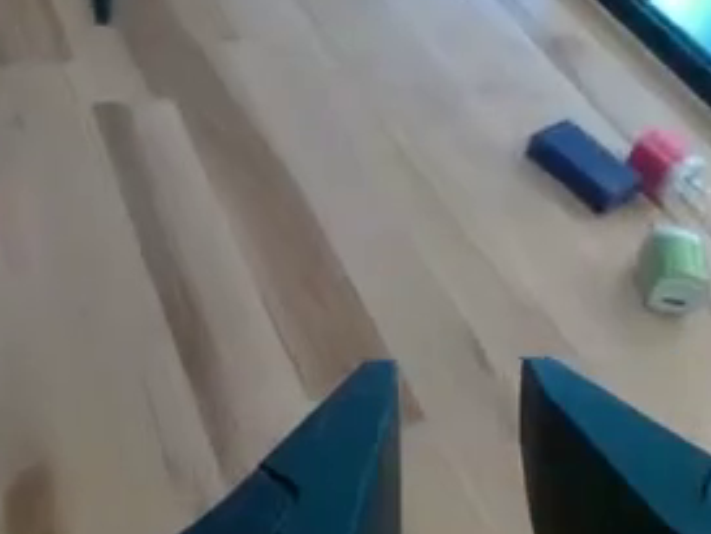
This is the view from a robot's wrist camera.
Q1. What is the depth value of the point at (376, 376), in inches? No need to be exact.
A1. 4

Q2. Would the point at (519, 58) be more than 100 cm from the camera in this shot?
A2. no

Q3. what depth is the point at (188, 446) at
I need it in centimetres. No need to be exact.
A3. 33

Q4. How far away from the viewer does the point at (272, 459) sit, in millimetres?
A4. 78

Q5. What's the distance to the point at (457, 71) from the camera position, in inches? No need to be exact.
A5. 22

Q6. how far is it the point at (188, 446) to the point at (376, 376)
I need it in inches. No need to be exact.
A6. 10

